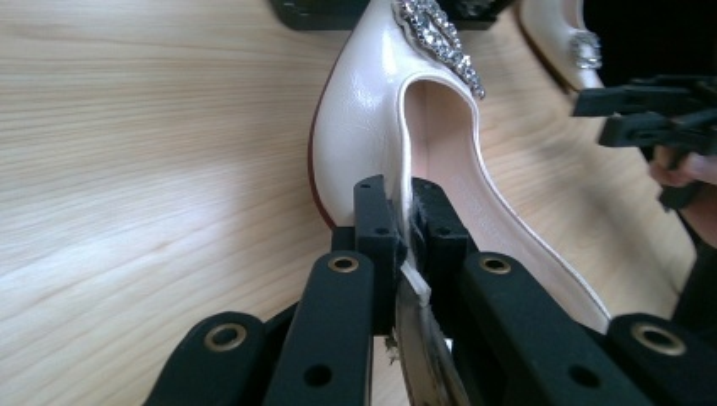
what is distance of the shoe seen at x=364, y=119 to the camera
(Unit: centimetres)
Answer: 13.5 cm
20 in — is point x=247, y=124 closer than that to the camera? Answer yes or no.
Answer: yes
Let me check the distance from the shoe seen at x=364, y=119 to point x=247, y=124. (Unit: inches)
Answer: 3.2 in
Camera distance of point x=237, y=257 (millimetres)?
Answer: 164 mm
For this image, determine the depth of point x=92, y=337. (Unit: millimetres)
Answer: 126 mm
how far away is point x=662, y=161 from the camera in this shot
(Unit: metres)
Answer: 0.310 m
